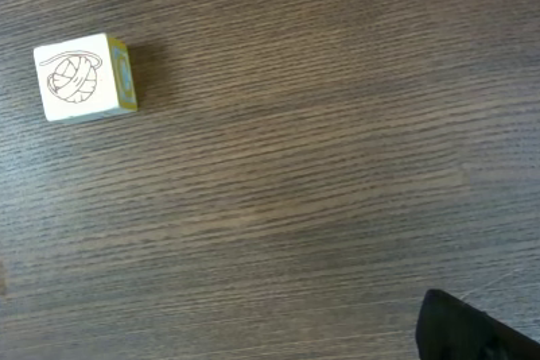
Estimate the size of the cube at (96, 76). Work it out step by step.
Real size ≈ 3.6 cm
Endpoints: (39, 87), (129, 70)
Size in the image = √((129 - 39)² + (87 - 70)²) = 92 px
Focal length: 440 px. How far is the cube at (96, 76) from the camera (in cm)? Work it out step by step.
Depth = focal length × real size / size in the image = 440 × 3.6 / 92 = 17.2 cm
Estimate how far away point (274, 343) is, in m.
0.20
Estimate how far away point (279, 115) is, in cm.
19.1
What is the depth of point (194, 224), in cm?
19.7
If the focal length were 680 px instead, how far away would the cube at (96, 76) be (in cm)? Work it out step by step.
Depth = focal length × real size / size in the image = 680 × 3.6 / 92 = 26.6 cm
